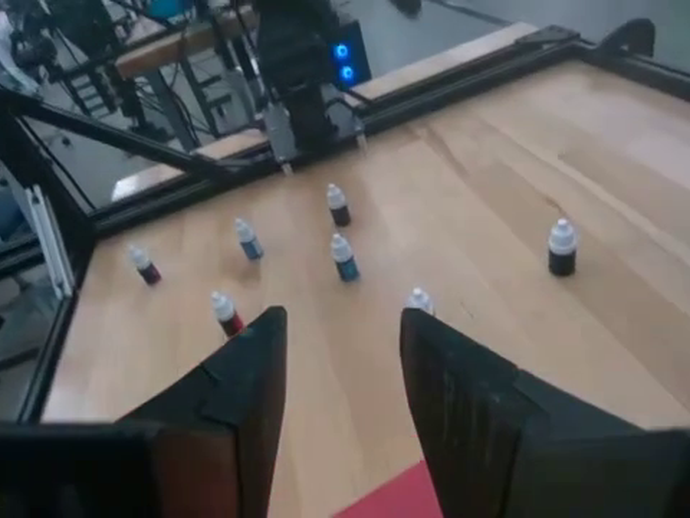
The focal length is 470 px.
How far do the arm's fingertips sit from the white-capped bottle located at x=338, y=206?
15.5 inches
